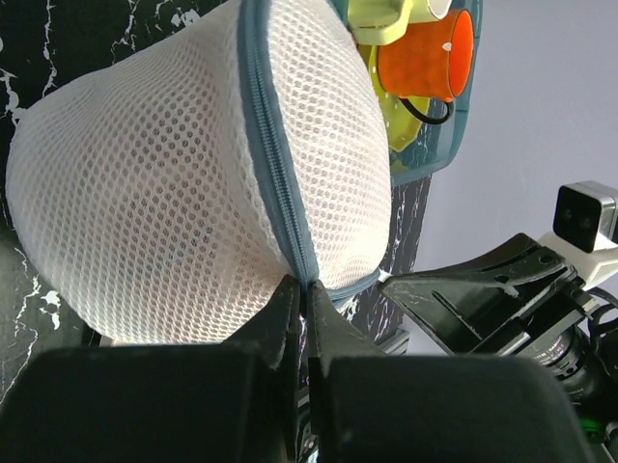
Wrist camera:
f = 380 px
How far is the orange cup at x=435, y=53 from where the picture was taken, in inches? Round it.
15 inches

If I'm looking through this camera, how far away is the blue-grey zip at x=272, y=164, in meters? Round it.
0.12 meters

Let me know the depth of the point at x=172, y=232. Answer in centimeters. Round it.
14 centimeters

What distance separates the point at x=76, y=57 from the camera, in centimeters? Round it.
21 centimeters

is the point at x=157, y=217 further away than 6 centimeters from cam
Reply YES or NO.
YES

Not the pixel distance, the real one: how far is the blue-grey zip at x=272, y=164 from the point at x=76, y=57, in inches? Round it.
7 inches

